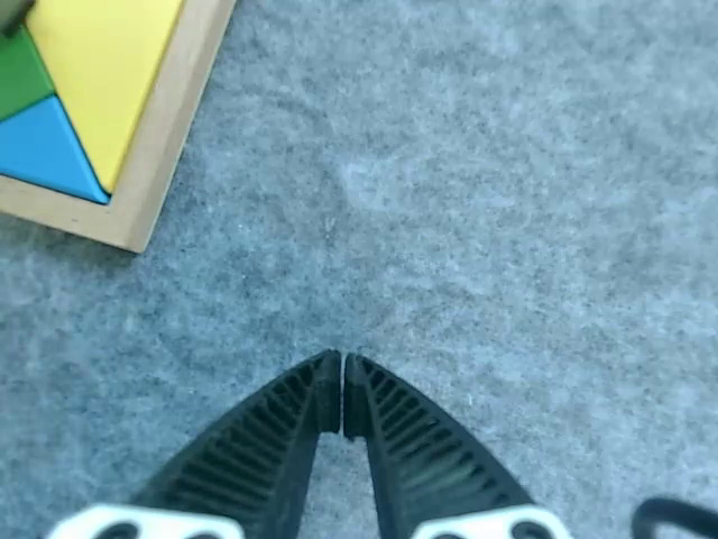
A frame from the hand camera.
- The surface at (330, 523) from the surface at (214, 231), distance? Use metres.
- 0.083 metres
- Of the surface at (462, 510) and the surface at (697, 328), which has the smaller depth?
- The surface at (462, 510)
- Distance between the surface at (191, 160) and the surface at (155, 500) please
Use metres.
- 0.095 metres
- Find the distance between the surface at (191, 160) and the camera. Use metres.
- 0.144 metres
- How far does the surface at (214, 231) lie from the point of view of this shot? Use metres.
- 0.141 metres
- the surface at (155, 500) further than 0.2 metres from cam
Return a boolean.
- False
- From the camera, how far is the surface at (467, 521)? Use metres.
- 0.075 metres
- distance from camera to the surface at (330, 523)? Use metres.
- 0.130 metres
